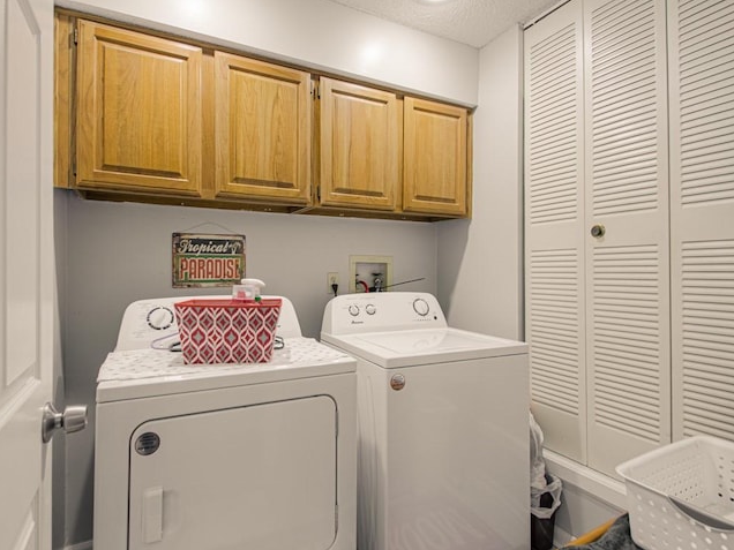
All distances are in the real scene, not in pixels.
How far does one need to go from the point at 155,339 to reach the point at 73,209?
2.27ft

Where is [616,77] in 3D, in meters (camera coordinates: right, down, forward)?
(1.03, -0.81, 1.70)

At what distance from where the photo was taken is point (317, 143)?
6.30ft

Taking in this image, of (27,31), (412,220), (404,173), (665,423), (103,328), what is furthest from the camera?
(412,220)

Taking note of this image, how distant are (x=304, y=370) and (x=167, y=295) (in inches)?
39.3

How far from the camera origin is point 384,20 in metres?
2.07

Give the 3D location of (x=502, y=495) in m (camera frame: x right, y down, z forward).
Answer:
(0.55, 0.90, 1.69)

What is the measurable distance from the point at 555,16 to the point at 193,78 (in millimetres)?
1666

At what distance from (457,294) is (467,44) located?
1.42 metres

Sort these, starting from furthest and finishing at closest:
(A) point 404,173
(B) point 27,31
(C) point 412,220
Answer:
(C) point 412,220, (A) point 404,173, (B) point 27,31

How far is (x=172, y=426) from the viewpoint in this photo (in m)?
1.12

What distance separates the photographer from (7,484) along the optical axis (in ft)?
1.77

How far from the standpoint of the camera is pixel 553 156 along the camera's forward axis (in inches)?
77.5

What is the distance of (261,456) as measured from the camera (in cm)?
123

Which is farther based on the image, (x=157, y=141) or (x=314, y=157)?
(x=314, y=157)

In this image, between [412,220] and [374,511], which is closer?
[374,511]

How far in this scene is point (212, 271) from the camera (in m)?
2.02

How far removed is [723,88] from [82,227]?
248 cm

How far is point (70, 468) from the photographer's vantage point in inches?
69.0

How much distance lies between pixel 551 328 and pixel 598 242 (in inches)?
17.9

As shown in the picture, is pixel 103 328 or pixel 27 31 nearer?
pixel 27 31

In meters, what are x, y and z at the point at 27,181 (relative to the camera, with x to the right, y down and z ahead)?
(-0.54, -0.15, 0.66)

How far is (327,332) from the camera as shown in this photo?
6.71 feet
